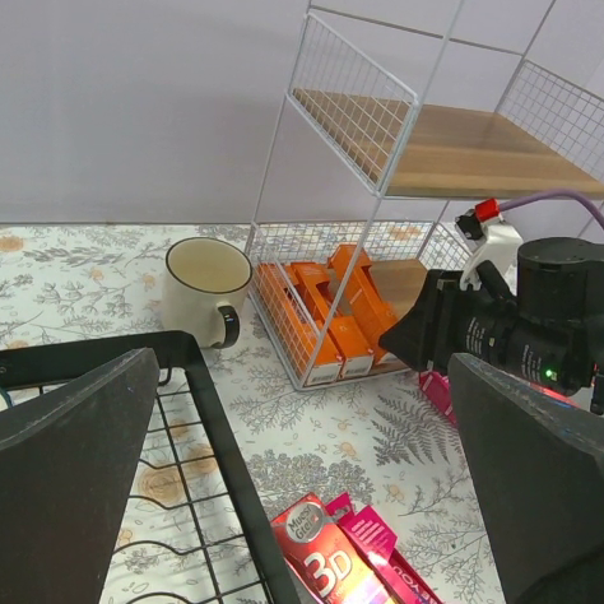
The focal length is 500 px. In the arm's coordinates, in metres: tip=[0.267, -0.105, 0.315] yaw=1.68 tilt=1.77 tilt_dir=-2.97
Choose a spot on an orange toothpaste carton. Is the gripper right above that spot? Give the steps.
Orange toothpaste carton: at (317, 549)
Spot straight below the gripper: below the image
Error right in the image ≈ 0.087 m
Error up in the image ≈ 0.071 m
Image right, in the arm's axes = (cos(yaw), sin(yaw)) = (cos(1.68), sin(1.68)) = (-0.109, 0.994)
Image up, in the arm's axes = (-sin(yaw), cos(yaw)) = (-0.994, -0.109)
Move = error right * image right + error up * image up = 0.087 * (-0.109, 0.994) + 0.071 * (-0.994, -0.109) = (-0.080, 0.079) m
Target = tip + move = (0.267, -0.105) + (-0.080, 0.079) = (0.187, -0.026) m
Length of the move = sqrt((-0.080)^2 + 0.079^2) = 0.112 m
Lined up (within 0.02 m)? 0.112 >= 0.02, so no
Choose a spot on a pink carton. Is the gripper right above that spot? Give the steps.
Pink carton: at (365, 528)
Spot straight below the gripper: below the image
Error right in the image ≈ 0.128 m
Error up in the image ≈ 0.096 m
Image right, in the arm's axes = (cos(yaw), sin(yaw)) = (cos(1.68), sin(1.68)) = (-0.109, 0.994)
Image up, in the arm's axes = (-sin(yaw), cos(yaw)) = (-0.994, -0.109)
Move = error right * image right + error up * image up = 0.128 * (-0.109, 0.994) + 0.096 * (-0.994, -0.109) = (-0.109, 0.117) m
Target = tip + move = (0.267, -0.105) + (-0.109, 0.117) = (0.158, 0.012) m
Length of the move = sqrt((-0.109)^2 + 0.117^2) = 0.160 m
Lined up (within 0.02 m)? 0.160 >= 0.02, so no
